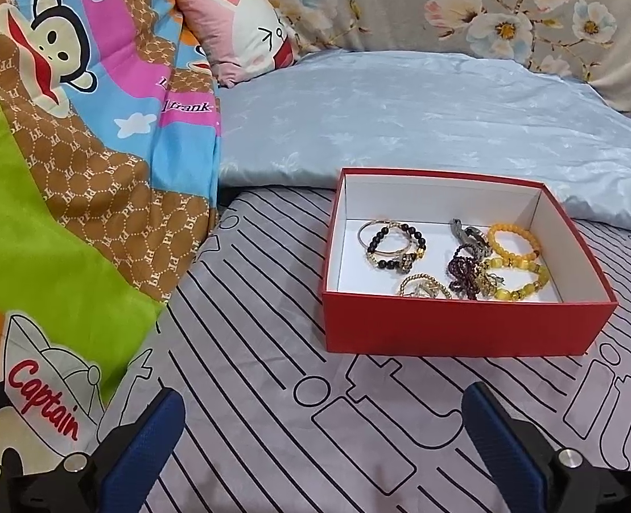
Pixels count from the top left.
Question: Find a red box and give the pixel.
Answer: x=457, y=329

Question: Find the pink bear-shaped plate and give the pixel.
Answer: I can't find the pink bear-shaped plate in this picture.

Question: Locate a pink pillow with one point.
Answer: x=240, y=30

